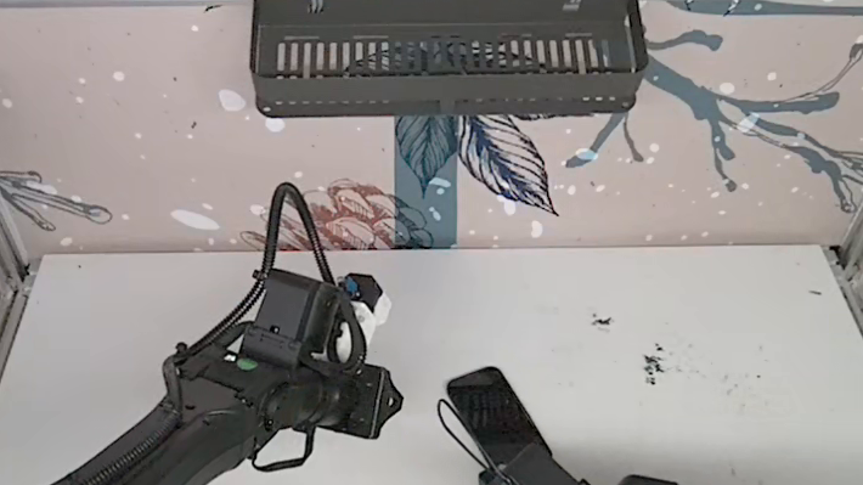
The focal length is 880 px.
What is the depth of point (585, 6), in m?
0.943
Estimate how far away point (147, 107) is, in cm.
110.0
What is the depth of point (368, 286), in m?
0.821
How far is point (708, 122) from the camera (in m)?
1.122
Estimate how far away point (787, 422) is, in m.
1.062
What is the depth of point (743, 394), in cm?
109.0
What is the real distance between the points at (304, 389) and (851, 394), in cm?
74.8
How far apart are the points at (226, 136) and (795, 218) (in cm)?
78.1
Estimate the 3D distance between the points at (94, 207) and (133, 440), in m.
0.731
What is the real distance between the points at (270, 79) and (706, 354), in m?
0.638
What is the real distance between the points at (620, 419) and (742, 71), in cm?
44.5
